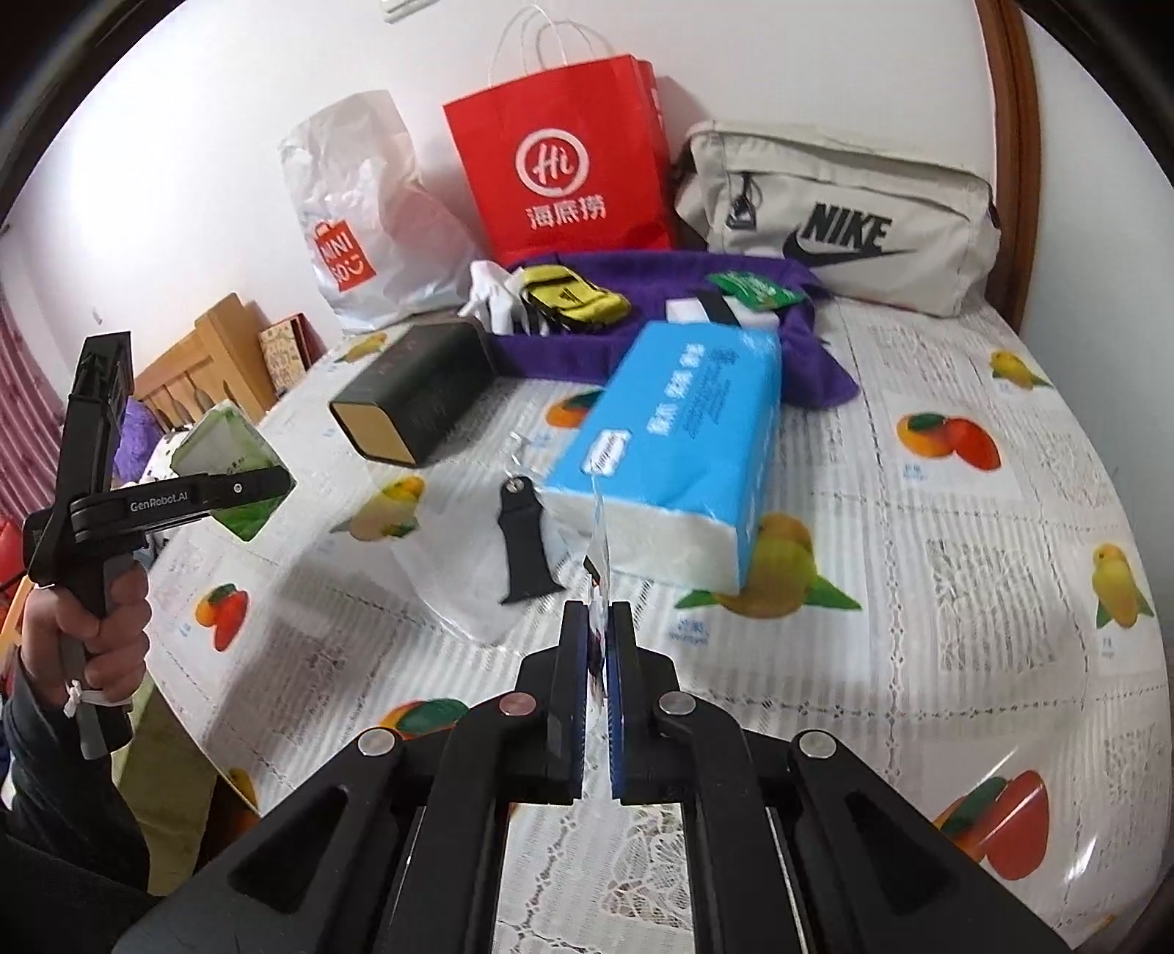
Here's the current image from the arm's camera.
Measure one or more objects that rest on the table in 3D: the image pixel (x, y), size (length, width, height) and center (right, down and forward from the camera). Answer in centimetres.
blue tissue pack: [678, 445], [14.2, 8.8, 6.0], [5.4, -1.7, 23.2] cm

